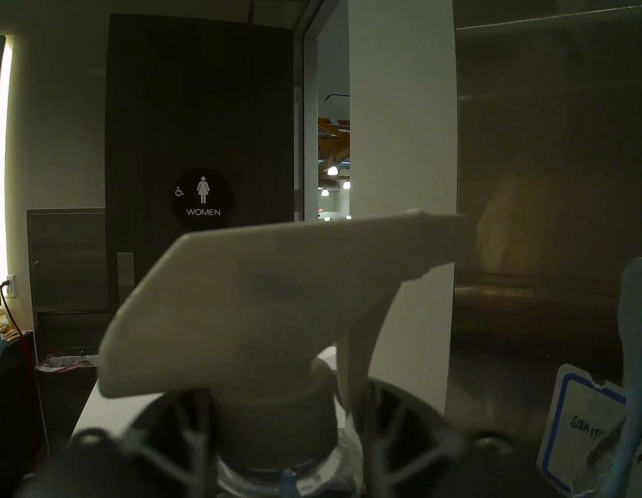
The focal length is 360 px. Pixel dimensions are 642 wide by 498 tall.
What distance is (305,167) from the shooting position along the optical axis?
6.267 feet

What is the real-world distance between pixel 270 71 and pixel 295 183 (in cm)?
57.7

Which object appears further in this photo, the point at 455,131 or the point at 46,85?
the point at 46,85

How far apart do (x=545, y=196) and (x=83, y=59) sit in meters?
2.181

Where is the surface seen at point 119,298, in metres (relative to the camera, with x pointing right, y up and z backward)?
(-0.955, -0.228, -1.604)

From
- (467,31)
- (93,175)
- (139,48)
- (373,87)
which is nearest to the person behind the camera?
(467,31)

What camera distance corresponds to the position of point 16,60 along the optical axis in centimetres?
154.7

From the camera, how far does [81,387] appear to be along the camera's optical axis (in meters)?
1.588

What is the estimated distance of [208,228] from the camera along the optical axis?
67.29 inches

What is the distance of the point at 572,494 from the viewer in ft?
0.442

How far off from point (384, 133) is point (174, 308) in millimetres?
385

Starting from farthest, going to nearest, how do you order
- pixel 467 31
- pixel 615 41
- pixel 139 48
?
1. pixel 139 48
2. pixel 467 31
3. pixel 615 41

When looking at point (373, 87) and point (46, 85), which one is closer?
point (373, 87)

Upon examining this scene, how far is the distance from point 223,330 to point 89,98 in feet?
6.852

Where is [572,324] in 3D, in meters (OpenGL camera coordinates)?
(0.109, -0.031, -0.148)

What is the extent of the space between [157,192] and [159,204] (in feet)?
0.177

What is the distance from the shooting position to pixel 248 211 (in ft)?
5.832

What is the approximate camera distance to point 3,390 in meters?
1.221

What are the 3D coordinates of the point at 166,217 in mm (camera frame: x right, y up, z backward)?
(-722, 156, -1645)

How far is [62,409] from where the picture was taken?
1556 mm

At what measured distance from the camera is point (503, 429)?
0.180m

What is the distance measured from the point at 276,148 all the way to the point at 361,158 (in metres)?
1.421

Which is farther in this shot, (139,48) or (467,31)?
(139,48)
